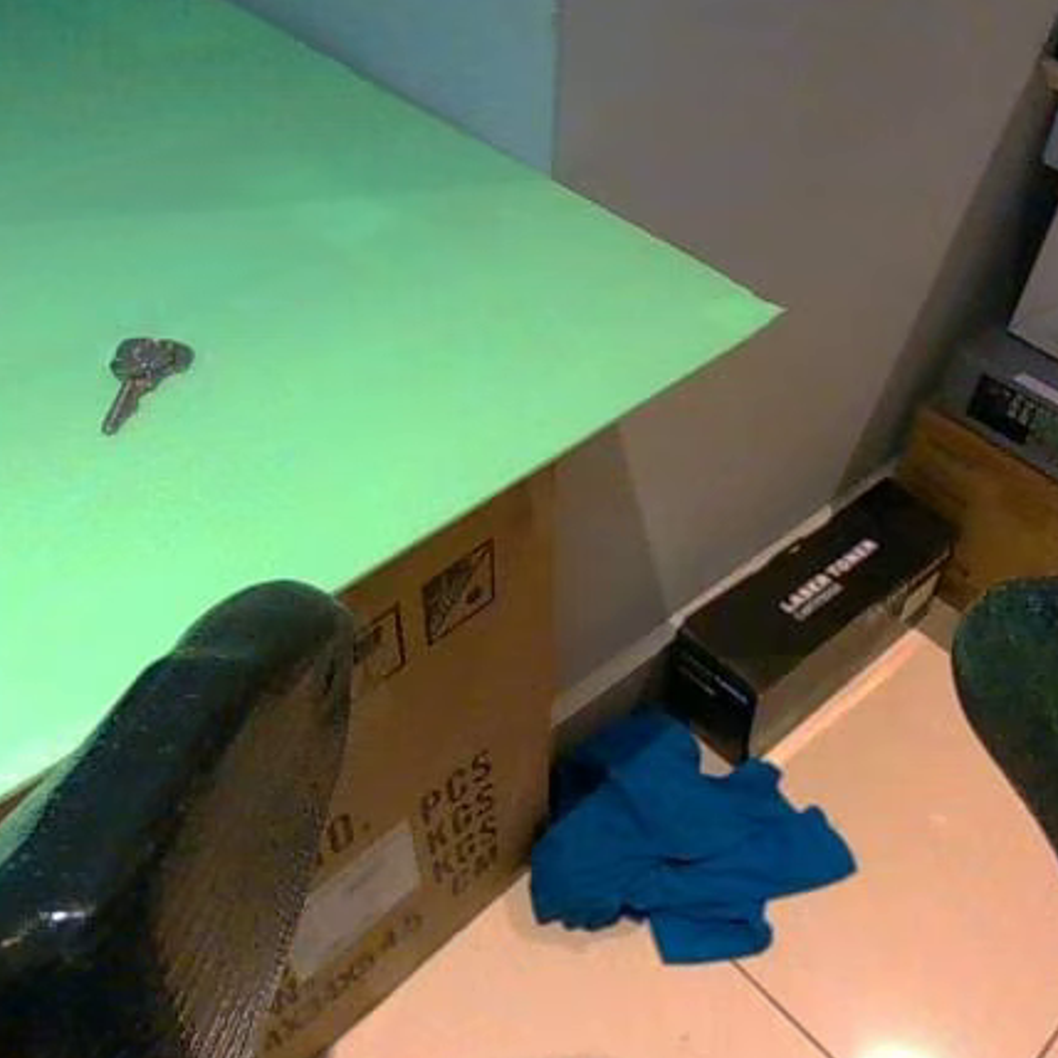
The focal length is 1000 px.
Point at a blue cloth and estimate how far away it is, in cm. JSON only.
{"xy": [685, 836], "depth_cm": 83.1}
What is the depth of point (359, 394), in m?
0.367
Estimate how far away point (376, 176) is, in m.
0.486
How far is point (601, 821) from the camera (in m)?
0.814
